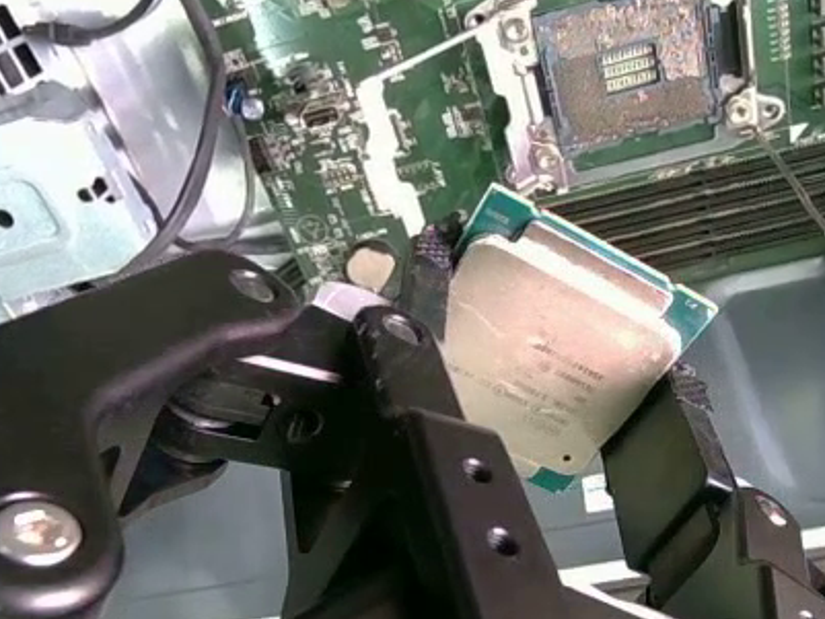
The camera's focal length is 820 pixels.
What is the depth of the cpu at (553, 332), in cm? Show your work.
Actual size ≈ 4.3 cm
Endpoints: (458, 254), (639, 404)
Size in pixels = √((639 − 458)² + (404 − 254)²) = 235 px
Depth = focal length × actual size ÷ size in pixels = 820 × 4.3 ÷ 235 = 15.0 cm
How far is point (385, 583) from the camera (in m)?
0.079
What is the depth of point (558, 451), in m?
0.159
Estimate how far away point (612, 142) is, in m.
0.298
